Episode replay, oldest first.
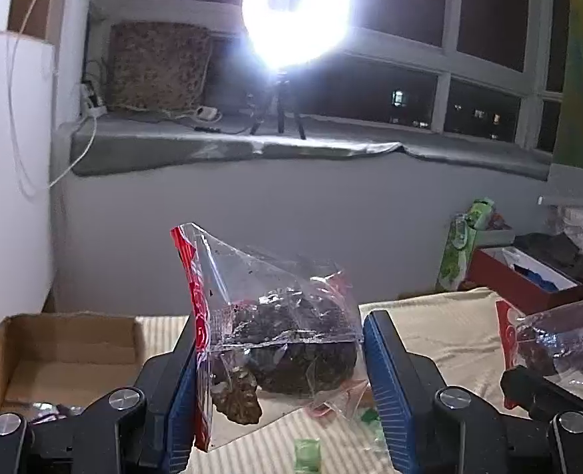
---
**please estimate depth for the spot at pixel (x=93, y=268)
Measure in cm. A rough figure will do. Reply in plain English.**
It's 90 centimeters away.

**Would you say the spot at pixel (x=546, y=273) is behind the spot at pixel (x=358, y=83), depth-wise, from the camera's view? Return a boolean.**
false

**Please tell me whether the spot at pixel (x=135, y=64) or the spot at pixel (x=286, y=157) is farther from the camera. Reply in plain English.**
The spot at pixel (x=135, y=64), it's more distant.

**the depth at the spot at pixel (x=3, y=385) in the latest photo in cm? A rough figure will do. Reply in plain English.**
33 centimeters or so.

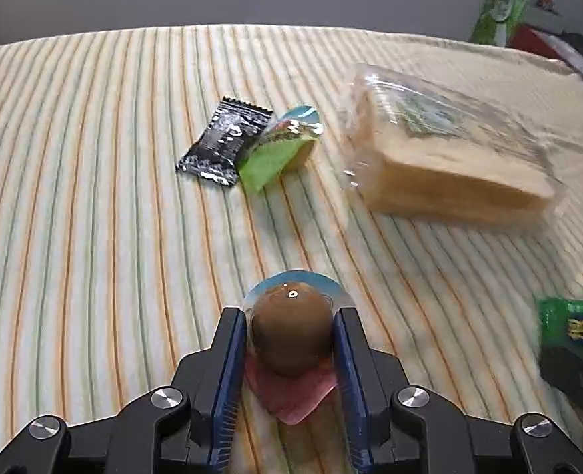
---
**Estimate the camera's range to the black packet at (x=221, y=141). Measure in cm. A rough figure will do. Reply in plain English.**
Its depth is about 18 centimeters.

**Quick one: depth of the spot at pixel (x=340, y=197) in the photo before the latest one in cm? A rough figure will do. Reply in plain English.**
Depth: 104 centimeters.

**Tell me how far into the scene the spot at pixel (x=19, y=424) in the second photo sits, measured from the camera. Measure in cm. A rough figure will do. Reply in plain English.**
Somewhere near 10 centimeters.

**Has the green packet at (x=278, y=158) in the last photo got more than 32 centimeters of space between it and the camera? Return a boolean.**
false

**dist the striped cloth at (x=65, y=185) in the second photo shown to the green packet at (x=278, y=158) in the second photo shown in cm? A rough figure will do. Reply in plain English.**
I get 9 centimeters.

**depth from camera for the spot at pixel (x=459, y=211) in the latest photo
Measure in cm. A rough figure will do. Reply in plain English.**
It's roughly 17 centimeters from the lens.

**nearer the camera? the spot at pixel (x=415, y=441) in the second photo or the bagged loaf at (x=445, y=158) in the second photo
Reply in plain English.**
The spot at pixel (x=415, y=441) in the second photo, by the look of it.

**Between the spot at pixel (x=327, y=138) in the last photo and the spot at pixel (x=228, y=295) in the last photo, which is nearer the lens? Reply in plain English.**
The spot at pixel (x=228, y=295) in the last photo is closest.

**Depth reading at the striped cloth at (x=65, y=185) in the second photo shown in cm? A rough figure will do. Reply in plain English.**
It's 16 centimeters away.

